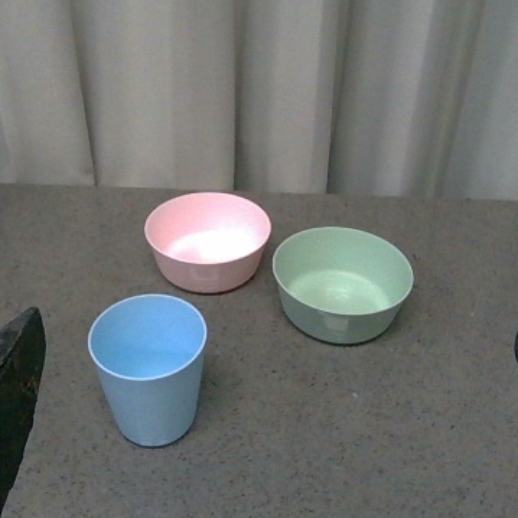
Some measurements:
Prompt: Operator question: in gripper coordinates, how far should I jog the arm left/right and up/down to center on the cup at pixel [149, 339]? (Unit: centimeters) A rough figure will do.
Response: Go 6 cm to the left and 23 cm down.

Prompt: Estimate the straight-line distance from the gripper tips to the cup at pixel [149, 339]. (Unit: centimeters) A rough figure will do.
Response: Around 33 cm to the cup at pixel [149, 339].

